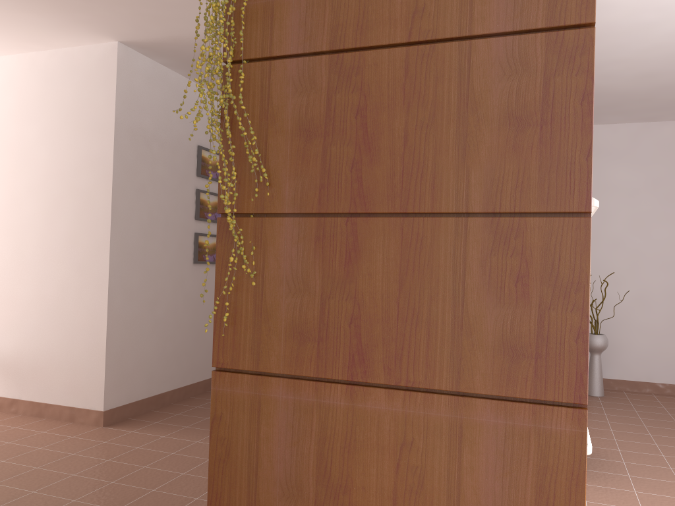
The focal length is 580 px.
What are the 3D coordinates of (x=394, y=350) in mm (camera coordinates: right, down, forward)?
(132, 227, 1353)

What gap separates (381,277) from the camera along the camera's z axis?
1.37m

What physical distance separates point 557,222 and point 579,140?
179mm

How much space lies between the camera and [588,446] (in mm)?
1765

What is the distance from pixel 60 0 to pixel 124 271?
1.67 metres

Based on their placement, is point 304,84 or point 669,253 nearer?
point 304,84

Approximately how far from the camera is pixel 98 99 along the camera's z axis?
151 inches

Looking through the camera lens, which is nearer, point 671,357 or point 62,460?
point 62,460

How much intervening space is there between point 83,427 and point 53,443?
1.14 ft

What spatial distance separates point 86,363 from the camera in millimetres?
3813

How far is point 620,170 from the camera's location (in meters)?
5.49

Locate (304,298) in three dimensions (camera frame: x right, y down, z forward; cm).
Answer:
(-8, 11, 143)

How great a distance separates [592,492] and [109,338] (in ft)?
9.68

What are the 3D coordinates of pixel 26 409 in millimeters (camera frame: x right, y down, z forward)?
(-2111, 1061, 3962)

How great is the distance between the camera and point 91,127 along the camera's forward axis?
3.86m

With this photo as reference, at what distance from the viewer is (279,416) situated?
4.75ft

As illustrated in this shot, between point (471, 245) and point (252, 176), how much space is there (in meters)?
0.58

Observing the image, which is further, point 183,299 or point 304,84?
point 183,299

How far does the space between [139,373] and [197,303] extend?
0.82 m

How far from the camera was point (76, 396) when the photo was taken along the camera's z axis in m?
3.83

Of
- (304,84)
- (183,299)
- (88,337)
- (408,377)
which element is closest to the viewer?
(408,377)

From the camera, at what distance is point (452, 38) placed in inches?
52.6

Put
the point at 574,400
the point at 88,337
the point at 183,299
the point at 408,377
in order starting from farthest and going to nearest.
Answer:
1. the point at 183,299
2. the point at 88,337
3. the point at 408,377
4. the point at 574,400
